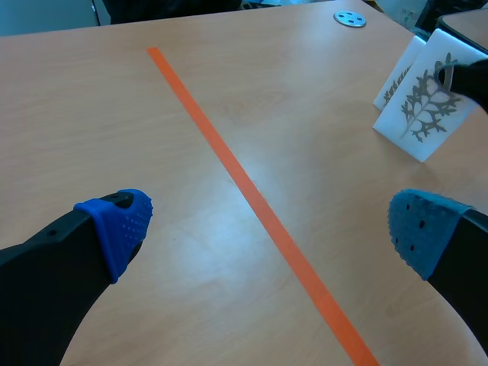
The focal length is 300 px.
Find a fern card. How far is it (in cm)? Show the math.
Position in the image: (422, 113)
Endpoints: (405, 76), (466, 116)
Span in the image = √((466 − 405)² + (116 − 76)²) = 73 px
Actual span ≈ 9.0 cm
Distance from the camera = focal length × actual span / span in the image = 300 × 9.0 / 73 = 37.0 cm
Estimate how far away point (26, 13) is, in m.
0.818
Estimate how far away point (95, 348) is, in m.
0.240
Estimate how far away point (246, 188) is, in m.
0.354
